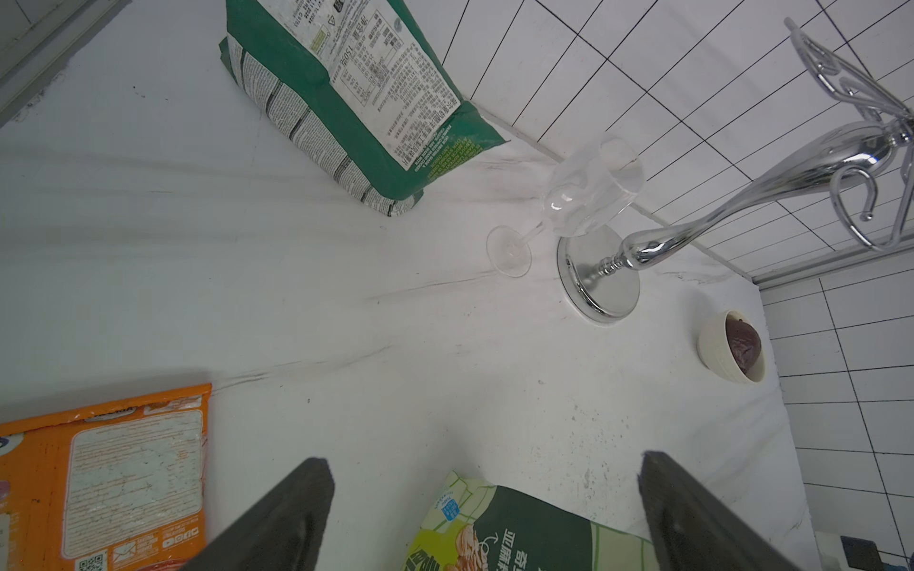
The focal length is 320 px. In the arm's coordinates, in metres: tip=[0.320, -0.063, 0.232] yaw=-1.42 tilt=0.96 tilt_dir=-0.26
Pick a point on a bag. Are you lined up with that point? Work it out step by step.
Bag: pixel (334, 64)
Spot straight below the gripper: (346, 440)
Gap right in the image ~ -0.060 m
Gap up in the image ~ 0.262 m
Image right, in the arm's axes = (cos(yaw), sin(yaw)) = (cos(-1.42), sin(-1.42)) = (0.150, -0.989)
Image up, in the arm's axes = (-sin(yaw), cos(yaw)) = (0.989, 0.150)
Move = gap right * image right + gap up * image up = -0.060 * (0.150, -0.989) + 0.262 * (0.989, 0.150) = (0.250, 0.099) m
Target = tip + move = (0.320, -0.063) + (0.250, 0.099) = (0.570, 0.036) m
Length of the move = sqrt(0.250**2 + 0.099**2) = 0.269 m
Lined up (within 0.02 m)? 0.269 >= 0.02, so no
